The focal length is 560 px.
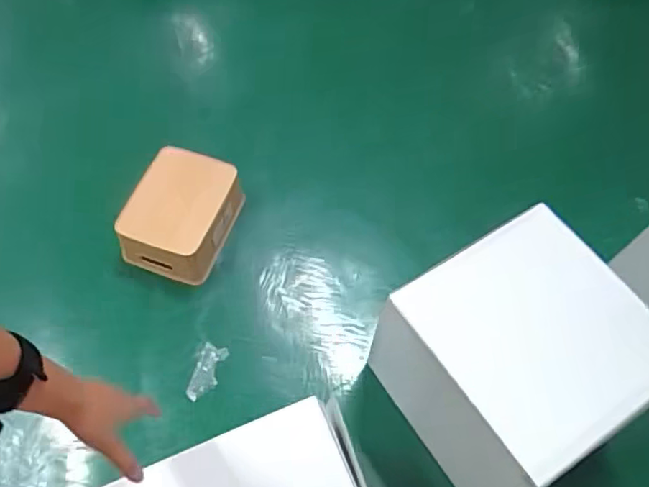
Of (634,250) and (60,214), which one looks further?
(60,214)

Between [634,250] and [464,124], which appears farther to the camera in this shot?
[464,124]

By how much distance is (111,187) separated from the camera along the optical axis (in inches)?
55.04

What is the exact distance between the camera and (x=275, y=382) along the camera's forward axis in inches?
40.91

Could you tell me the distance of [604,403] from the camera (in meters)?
0.754

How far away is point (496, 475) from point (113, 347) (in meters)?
0.706

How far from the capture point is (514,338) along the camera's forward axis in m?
0.809

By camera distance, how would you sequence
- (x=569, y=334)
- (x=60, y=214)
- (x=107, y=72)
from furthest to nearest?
1. (x=107, y=72)
2. (x=60, y=214)
3. (x=569, y=334)

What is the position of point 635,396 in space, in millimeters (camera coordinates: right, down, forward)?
(405, 198, 757)

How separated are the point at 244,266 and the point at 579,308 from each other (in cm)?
63.0

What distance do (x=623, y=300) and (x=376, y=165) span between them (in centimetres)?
75.7

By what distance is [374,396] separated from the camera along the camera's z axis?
1025 millimetres

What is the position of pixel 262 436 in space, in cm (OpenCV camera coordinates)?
(-7.5, 23.3, 68.4)

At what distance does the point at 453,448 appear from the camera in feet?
3.092

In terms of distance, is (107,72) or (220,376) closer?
(220,376)

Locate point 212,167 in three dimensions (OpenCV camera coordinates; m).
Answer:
(-0.229, -0.155, 1.135)

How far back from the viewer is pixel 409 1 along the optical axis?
5.387 ft

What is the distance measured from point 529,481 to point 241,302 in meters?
0.603

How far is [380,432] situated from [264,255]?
1.376 feet

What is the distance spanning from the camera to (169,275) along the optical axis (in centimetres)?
111.1

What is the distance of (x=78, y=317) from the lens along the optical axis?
3.566 feet

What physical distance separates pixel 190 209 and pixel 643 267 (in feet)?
2.730

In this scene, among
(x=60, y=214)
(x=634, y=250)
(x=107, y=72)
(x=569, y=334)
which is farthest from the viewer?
(x=107, y=72)
